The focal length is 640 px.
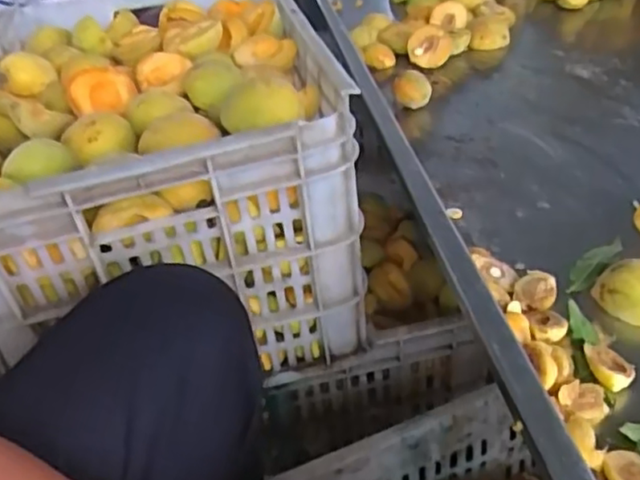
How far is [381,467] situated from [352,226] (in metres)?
0.22

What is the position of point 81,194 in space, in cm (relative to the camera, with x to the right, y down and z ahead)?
(-16.8, -3.2, 46.3)

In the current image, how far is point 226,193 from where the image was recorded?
50.0 centimetres

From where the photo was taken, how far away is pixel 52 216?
0.47 metres

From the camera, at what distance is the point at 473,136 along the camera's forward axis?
2.501 ft

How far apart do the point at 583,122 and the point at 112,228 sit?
1.877 feet

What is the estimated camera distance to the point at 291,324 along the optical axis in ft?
2.02

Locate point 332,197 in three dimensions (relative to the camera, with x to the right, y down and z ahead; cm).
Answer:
(1.2, -3.6, 53.9)

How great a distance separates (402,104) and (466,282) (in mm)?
410

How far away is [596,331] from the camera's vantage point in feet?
1.56

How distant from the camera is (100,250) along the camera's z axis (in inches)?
19.88

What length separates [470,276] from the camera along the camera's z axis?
480 mm

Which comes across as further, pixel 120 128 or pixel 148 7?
pixel 148 7

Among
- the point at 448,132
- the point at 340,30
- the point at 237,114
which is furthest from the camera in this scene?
the point at 340,30

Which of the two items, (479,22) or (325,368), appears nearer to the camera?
(325,368)

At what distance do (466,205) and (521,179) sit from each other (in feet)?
0.27

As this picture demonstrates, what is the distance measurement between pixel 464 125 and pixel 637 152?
0.663ft

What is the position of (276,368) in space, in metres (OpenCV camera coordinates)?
(-0.043, 0.128, 0.641)

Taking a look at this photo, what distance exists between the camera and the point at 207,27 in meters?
0.70

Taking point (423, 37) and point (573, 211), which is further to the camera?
point (423, 37)

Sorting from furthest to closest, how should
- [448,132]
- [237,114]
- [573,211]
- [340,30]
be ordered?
1. [340,30]
2. [448,132]
3. [573,211]
4. [237,114]

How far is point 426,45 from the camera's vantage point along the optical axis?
937mm

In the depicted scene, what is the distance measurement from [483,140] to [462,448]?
353mm
